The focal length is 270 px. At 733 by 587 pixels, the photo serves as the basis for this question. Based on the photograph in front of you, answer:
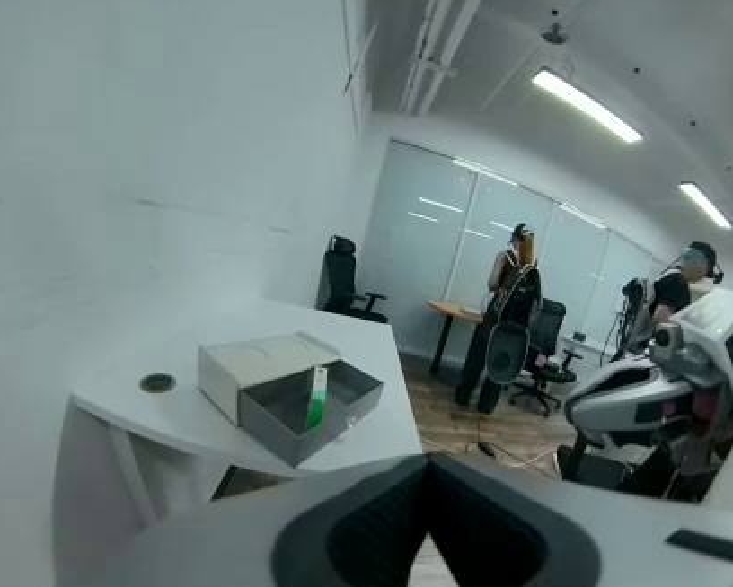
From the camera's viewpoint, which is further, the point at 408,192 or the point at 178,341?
the point at 408,192

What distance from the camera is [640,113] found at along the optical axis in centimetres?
147.9

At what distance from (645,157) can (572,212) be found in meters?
1.333

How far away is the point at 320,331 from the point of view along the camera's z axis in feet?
2.804

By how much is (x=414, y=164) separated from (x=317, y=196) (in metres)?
1.513

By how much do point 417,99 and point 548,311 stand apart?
2.457 m

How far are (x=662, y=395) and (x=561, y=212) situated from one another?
3.424 meters

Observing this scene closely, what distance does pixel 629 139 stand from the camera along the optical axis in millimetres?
1531

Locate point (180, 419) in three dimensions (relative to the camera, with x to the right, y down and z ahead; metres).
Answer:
(-0.272, 0.168, 0.338)

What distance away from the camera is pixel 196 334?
0.619 meters

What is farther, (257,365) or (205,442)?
(257,365)

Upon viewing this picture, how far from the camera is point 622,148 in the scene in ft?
7.622

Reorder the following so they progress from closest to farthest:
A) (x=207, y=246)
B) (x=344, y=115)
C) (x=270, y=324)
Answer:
(x=207, y=246), (x=270, y=324), (x=344, y=115)

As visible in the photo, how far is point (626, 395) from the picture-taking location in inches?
5.34

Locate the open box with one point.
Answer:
[266, 404]

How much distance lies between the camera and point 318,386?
0.381m

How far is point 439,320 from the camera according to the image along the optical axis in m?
2.827

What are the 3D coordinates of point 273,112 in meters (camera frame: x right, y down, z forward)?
(-0.311, -0.577, 0.802)
